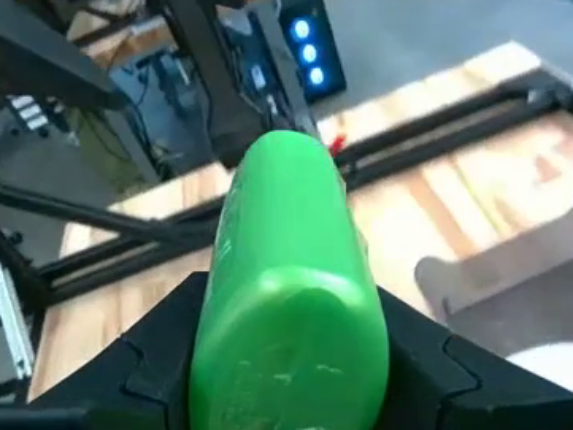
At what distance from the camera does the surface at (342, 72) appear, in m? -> about 2.435m
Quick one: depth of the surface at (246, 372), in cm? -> about 6.0cm
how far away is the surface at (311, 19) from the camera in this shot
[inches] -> about 88.9in
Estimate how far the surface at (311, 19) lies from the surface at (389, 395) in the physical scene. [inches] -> about 92.5in
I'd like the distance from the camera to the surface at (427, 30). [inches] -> about 106.5in
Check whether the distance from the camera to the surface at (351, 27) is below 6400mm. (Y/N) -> Y
